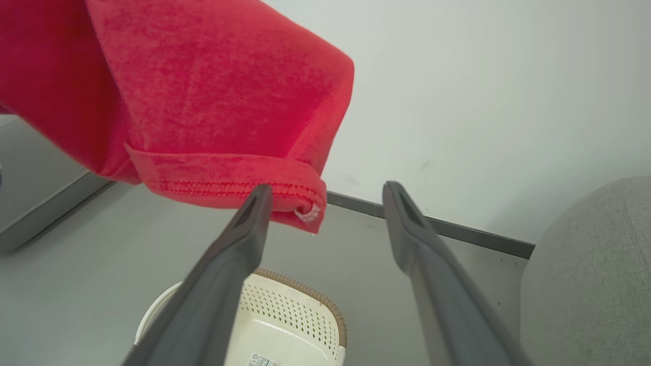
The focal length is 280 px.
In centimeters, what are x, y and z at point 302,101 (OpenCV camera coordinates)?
(-1.1, -4.1, 13.9)

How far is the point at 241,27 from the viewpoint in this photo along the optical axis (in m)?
0.126

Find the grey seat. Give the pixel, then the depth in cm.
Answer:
[600, 273], 26.2 cm

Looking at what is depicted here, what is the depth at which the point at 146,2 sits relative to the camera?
0.116m

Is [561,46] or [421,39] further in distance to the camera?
[421,39]

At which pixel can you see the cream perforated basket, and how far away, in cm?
[301,302], 44.6 cm

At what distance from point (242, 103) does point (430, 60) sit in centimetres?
37.8

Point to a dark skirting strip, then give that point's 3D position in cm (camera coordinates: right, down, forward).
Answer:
[459,228], at (28.7, 9.7, 60.4)

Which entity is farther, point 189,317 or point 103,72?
point 103,72

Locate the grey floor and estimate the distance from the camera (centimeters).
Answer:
[64,296], 58.9 centimeters

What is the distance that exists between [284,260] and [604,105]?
2.017 ft

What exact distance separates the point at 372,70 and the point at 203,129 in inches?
15.86

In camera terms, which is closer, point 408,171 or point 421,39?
point 421,39

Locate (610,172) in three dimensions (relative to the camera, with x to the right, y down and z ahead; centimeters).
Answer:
(41.1, -1.5, 39.9)

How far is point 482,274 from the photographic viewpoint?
57.4 cm

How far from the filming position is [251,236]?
8.2cm

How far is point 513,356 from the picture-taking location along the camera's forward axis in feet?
0.176

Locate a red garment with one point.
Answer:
(176, 82)

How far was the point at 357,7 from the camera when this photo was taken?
42.3 centimetres

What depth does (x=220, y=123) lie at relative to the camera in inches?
5.42

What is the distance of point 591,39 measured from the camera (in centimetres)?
32.2

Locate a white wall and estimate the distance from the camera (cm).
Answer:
(487,92), 41.4 cm

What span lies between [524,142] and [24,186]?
101.3cm
